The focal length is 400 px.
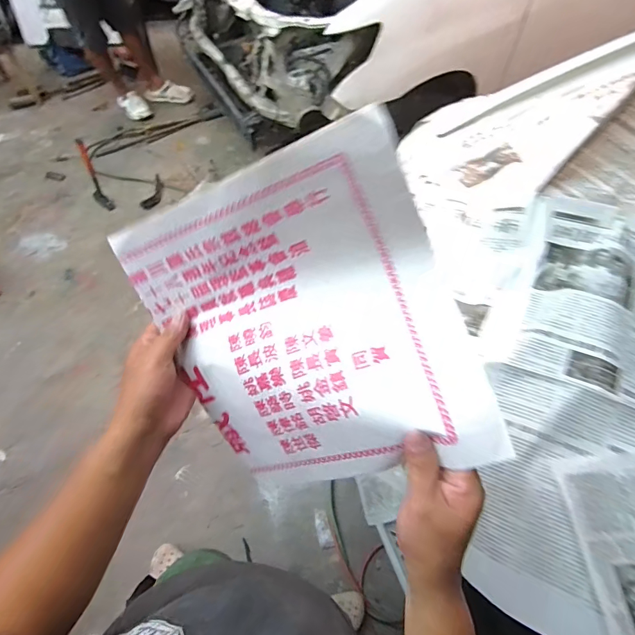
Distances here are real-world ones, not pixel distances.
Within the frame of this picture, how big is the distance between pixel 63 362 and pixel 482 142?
1804 millimetres

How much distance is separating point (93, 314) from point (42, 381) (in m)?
0.363

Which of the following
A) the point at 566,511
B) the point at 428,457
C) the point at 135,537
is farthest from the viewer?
the point at 135,537

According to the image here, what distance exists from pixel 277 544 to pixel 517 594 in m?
1.150

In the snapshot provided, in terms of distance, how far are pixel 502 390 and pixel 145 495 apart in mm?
1350

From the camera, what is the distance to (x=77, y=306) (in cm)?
188.8

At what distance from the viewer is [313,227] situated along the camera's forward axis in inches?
14.22

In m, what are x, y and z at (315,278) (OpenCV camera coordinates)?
(-0.002, -0.038, 0.385)

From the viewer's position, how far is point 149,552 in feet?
4.520

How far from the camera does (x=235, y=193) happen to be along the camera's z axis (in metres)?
0.347

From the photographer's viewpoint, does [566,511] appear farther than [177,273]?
Yes

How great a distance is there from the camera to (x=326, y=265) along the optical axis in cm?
37.9

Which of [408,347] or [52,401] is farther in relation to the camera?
[52,401]

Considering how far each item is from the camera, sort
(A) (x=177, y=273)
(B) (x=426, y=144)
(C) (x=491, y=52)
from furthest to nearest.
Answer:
(C) (x=491, y=52)
(B) (x=426, y=144)
(A) (x=177, y=273)

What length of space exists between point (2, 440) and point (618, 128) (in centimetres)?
202.6

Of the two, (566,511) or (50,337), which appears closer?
(566,511)

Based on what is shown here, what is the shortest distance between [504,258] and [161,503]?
1399 millimetres

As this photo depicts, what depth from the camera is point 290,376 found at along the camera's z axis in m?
0.371

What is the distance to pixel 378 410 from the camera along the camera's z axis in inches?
13.31

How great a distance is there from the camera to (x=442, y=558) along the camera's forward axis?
0.313 meters

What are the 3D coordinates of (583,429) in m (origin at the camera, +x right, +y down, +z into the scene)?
(0.334, 0.141, 0.502)

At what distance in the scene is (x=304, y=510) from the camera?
146.4cm

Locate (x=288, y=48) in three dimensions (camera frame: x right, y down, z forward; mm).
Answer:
(-137, -1289, 1911)
